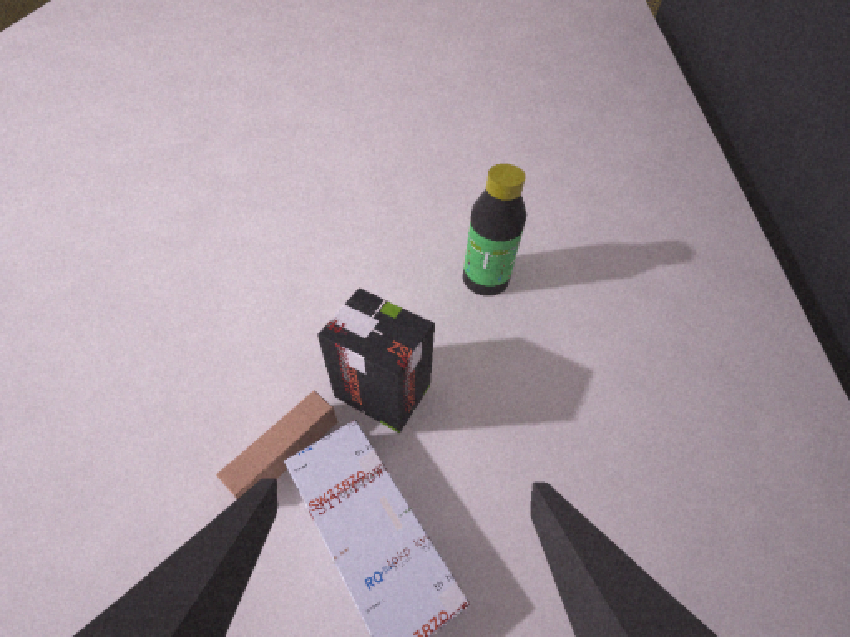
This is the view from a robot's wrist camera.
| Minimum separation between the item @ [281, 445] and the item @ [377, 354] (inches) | 0.5 |
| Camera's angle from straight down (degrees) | 37 |
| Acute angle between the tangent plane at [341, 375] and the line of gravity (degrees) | 0 |
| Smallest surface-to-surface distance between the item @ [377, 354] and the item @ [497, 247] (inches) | 4.4 |
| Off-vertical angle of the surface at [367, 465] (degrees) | 90 |
